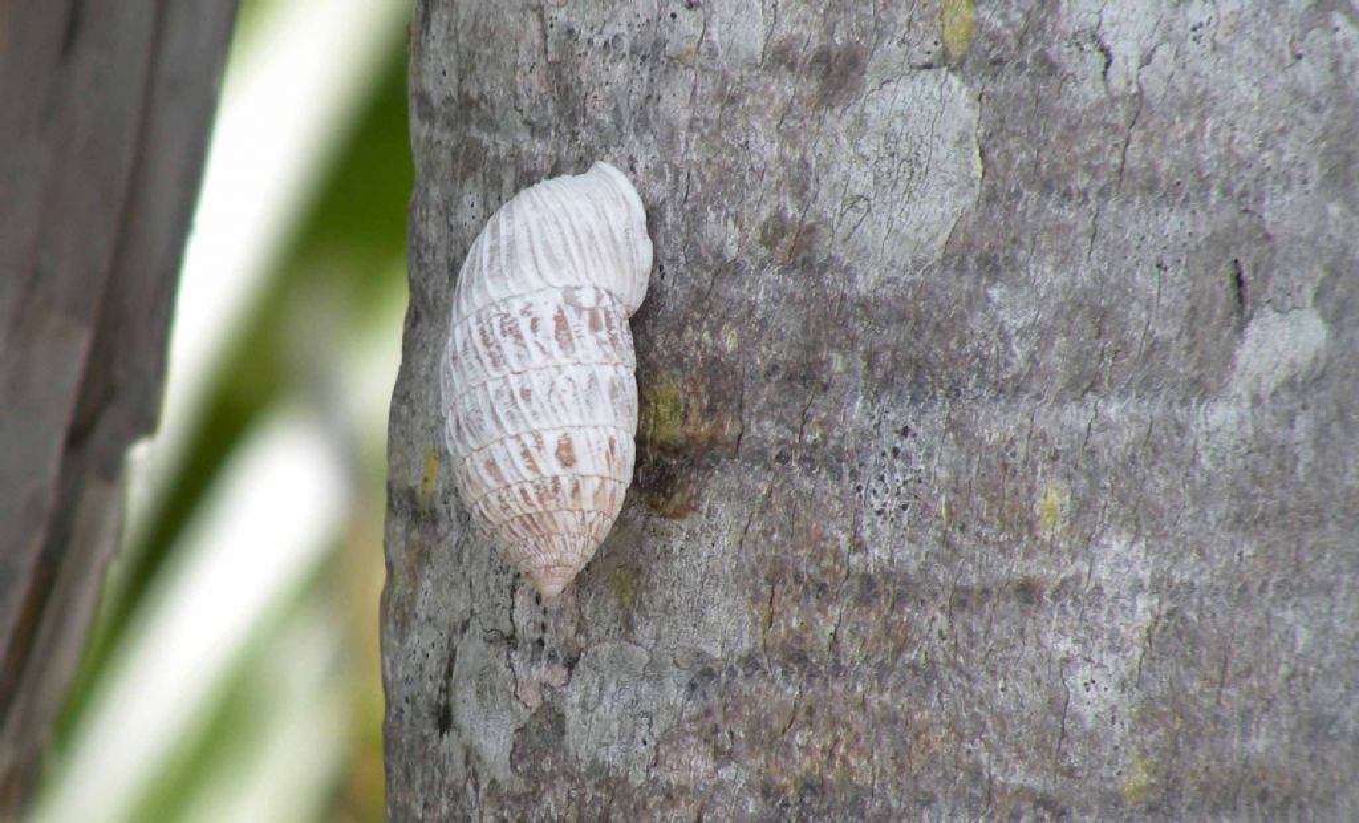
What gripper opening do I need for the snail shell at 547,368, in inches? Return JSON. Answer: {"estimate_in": 0.5}
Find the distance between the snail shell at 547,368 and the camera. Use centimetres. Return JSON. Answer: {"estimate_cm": 12.1}
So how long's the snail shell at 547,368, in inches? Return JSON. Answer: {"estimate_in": 1.0}
